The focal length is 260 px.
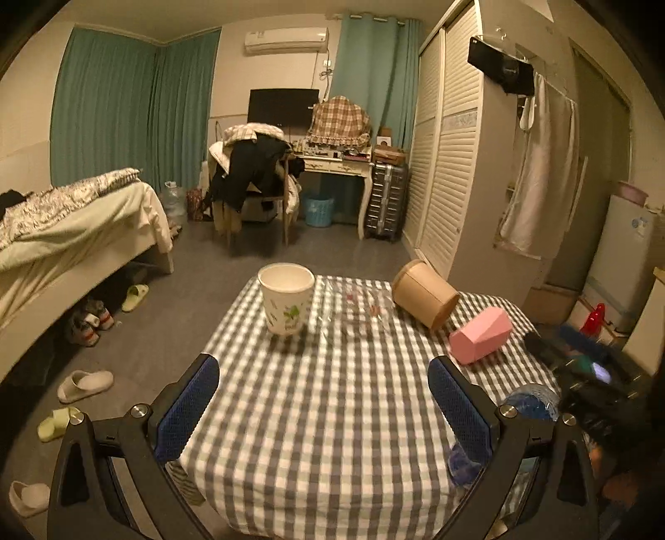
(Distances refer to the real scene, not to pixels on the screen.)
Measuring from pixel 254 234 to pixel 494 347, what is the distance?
2.094m

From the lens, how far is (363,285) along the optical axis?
0.481m

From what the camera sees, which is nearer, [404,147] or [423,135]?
[423,135]

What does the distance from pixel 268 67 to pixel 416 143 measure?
175.2 cm

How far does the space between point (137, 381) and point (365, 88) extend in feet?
9.354

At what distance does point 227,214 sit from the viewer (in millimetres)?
1728

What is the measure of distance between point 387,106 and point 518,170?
1.704m

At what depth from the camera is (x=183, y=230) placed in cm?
213.4

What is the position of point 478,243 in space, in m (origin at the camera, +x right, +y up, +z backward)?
(0.764, 0.206, -1.083)

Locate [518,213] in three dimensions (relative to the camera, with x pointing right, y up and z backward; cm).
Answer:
(97.0, 35.5, -95.7)

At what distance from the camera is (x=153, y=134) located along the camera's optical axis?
7.747 feet

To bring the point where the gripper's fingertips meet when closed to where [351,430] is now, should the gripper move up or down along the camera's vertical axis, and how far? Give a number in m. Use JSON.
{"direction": "down", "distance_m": 0.109}

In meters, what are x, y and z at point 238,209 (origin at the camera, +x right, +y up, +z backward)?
(-0.577, 0.513, -1.635)

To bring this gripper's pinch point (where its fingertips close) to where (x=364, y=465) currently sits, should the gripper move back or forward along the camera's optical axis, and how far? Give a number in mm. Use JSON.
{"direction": "forward", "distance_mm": 59}

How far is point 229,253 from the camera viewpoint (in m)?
1.759

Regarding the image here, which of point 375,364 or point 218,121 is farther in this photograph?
point 218,121

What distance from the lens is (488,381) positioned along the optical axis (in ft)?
0.905

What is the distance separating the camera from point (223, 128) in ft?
7.640

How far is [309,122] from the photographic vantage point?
2176 millimetres

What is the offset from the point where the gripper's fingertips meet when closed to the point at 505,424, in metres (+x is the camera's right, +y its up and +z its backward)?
(0.058, -0.009, 0.074)

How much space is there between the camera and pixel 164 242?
1.257 metres

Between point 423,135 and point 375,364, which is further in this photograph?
point 423,135

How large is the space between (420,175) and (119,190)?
2.130 metres

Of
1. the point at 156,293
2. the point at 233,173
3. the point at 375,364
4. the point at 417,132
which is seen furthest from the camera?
the point at 417,132

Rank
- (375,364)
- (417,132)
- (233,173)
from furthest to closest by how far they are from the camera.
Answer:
1. (417,132)
2. (233,173)
3. (375,364)

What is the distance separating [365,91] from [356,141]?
0.609m

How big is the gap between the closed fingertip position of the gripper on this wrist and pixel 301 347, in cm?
20.1
